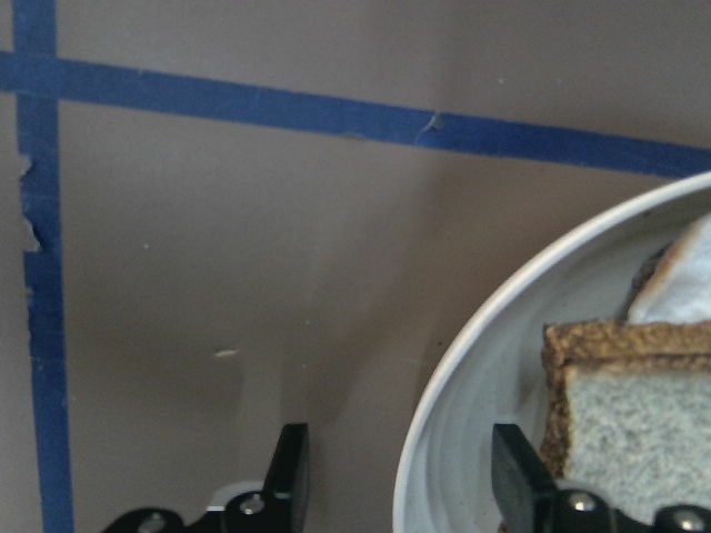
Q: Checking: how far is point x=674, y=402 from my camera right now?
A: 12.5 cm
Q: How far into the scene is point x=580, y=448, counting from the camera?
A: 13.1 cm
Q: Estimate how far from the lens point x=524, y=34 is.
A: 13.6 cm
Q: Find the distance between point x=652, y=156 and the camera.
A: 15.0 cm
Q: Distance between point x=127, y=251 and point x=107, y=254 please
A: 0.6 cm
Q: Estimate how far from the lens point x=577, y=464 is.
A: 13.3 cm
